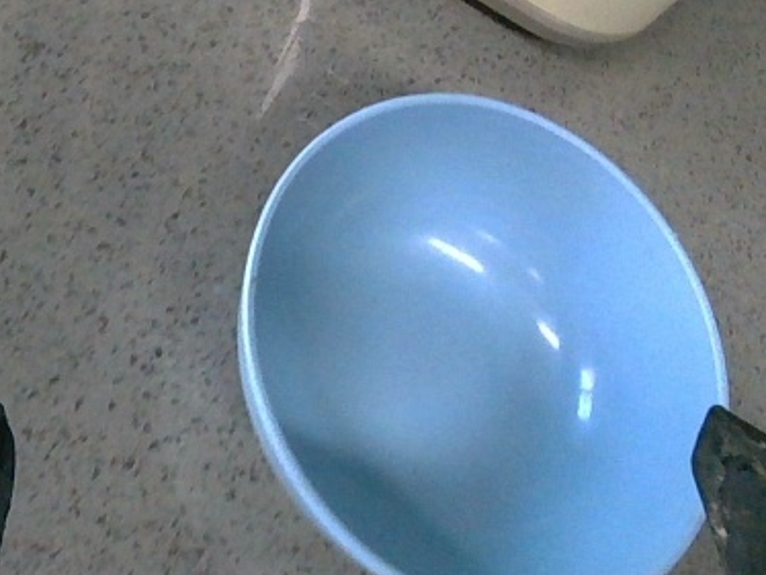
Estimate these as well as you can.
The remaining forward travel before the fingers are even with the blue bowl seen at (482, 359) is 0.13 meters.
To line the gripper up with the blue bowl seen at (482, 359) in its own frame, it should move 0.06 meters right and 0.08 meters down.
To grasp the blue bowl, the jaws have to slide right.
